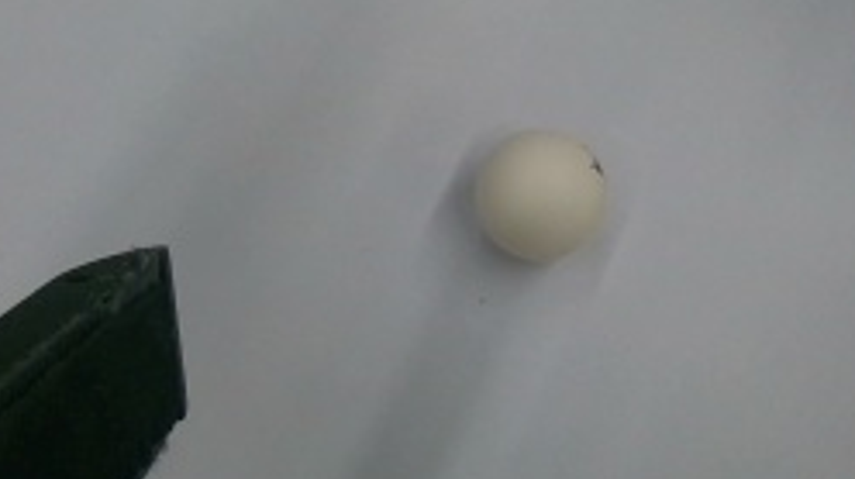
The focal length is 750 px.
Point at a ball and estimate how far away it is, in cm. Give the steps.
Location: (539, 194)
Edge pixels: (467, 198), (608, 198)
Apparent size = 608 - 467 = 141 px
Actual size ≈ 4.3 cm
Distance = focal length × actual size / apparent size = 750 × 4.3 / 141 = 22.9 cm
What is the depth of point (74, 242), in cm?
25.2
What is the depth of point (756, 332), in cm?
24.5
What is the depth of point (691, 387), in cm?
23.9
